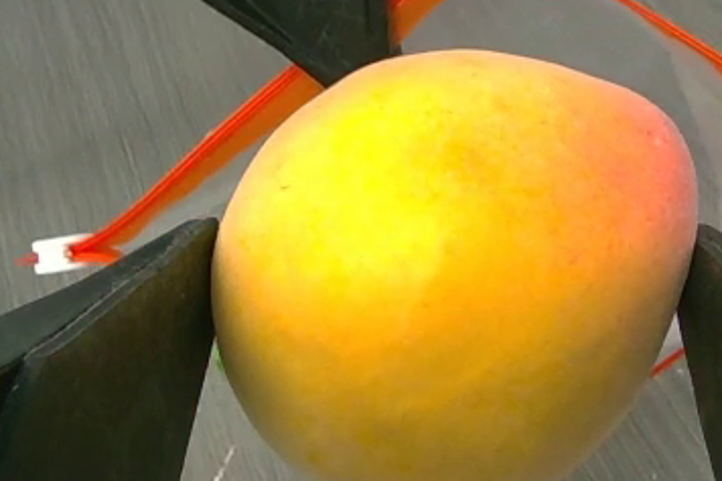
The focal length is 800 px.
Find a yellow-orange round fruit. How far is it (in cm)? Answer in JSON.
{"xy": [457, 238], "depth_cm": 11.0}
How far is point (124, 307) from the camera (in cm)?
10.5
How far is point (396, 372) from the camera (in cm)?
10.8
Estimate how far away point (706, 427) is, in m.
0.13
